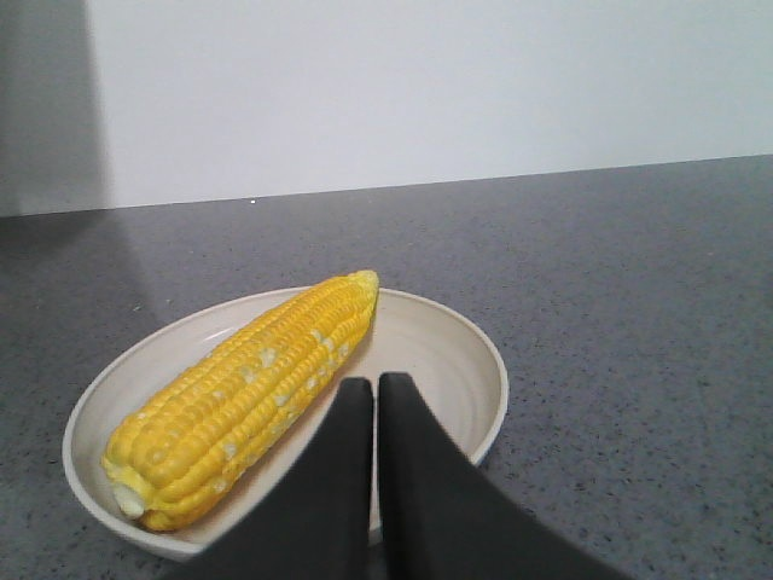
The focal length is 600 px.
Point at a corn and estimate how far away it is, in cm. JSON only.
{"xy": [175, 456], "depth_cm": 21.7}
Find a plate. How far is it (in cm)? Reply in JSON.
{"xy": [423, 338], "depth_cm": 32.1}
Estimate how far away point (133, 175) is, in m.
0.66
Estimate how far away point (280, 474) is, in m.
0.25
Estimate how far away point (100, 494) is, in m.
0.23
